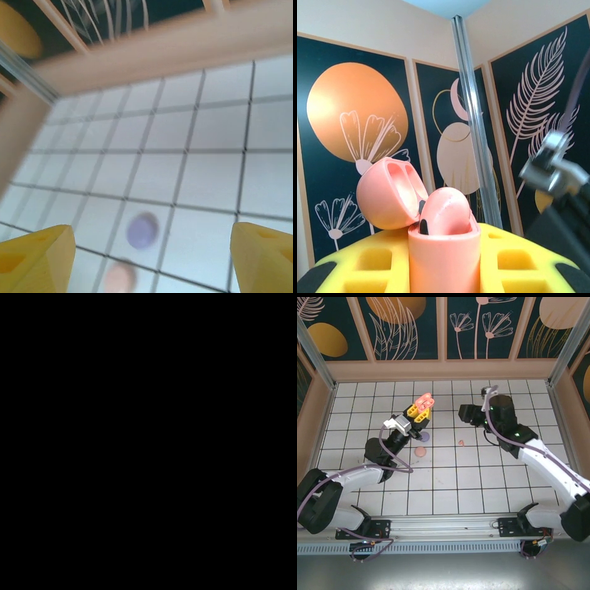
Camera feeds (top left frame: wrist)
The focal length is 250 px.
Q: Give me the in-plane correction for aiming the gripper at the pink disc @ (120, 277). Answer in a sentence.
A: Move the gripper 4.3 cm to the left and 27.2 cm down.
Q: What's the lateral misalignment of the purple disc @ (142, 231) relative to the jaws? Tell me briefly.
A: About 0.9 cm to the left.
